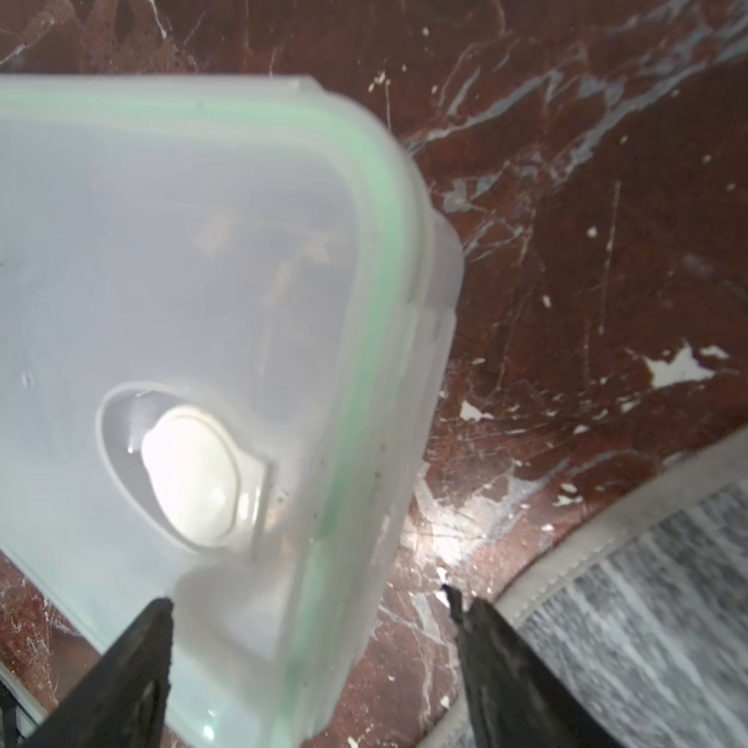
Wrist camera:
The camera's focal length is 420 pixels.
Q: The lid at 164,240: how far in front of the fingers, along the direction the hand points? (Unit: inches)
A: approximately 1.1 inches
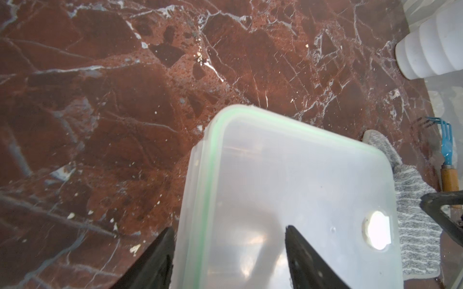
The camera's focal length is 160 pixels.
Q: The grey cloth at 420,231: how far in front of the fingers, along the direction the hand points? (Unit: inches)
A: approximately 4.9 inches
